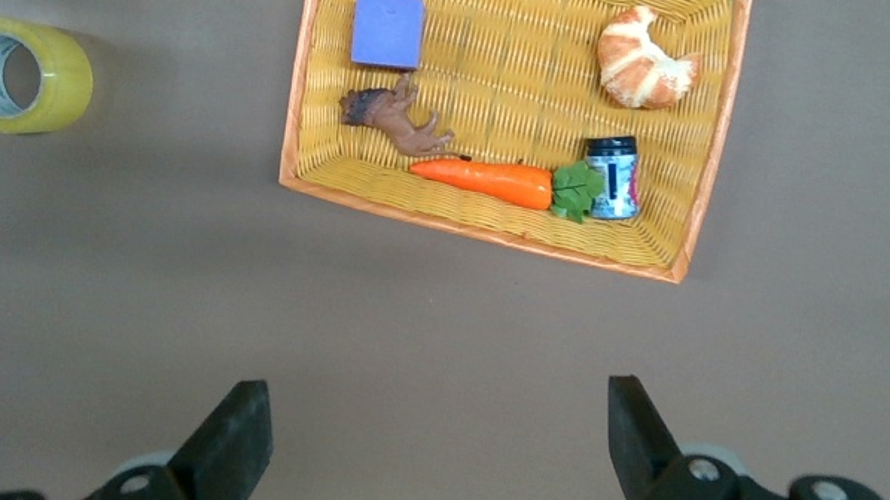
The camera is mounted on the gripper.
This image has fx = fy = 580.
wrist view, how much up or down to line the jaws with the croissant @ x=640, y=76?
Up 11 centimetres.
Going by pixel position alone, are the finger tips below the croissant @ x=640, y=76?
Yes.
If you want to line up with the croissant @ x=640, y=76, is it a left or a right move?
Right.
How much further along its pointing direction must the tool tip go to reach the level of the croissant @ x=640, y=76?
38 centimetres.
